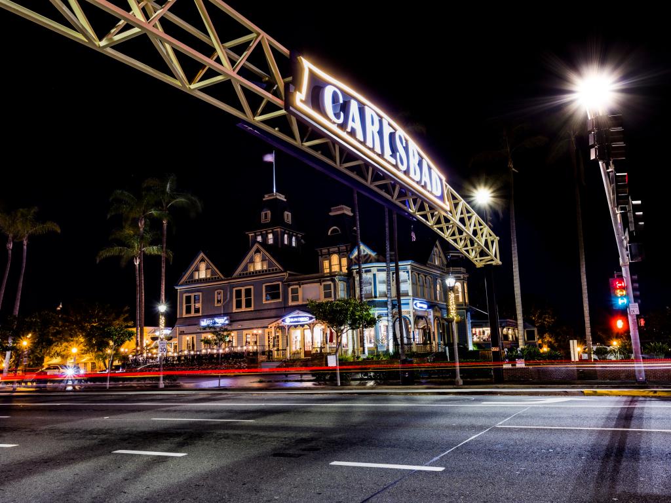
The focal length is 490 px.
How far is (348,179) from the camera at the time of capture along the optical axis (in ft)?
47.5

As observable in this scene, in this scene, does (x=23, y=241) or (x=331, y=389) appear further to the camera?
(x=23, y=241)

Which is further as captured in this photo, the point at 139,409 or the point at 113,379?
the point at 113,379

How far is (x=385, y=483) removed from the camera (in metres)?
6.17

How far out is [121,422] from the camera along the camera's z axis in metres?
12.9

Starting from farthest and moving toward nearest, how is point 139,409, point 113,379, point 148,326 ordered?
1. point 148,326
2. point 113,379
3. point 139,409

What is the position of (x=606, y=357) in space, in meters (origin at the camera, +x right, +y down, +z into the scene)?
(13.92, 5.44, 25.16)

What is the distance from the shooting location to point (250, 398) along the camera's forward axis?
62.6 ft

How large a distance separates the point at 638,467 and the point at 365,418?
6464mm

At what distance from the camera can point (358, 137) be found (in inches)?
509

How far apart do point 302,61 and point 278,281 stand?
4011 cm

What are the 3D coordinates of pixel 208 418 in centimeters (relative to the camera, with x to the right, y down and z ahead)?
(-338, 444, 1299)

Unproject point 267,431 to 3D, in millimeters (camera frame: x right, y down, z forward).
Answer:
(-1455, 3836, 10406)

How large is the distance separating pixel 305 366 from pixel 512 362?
20.7 meters

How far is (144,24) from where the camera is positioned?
8148 millimetres

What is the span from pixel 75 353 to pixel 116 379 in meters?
24.5

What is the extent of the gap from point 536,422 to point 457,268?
41942mm

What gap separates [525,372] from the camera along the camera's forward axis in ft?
73.3

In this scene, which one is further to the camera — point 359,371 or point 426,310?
point 426,310

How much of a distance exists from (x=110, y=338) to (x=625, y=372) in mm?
33452

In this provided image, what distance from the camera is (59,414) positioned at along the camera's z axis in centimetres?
1541

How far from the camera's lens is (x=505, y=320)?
5684 cm

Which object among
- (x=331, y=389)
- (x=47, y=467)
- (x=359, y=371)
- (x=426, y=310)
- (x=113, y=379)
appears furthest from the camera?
(x=426, y=310)
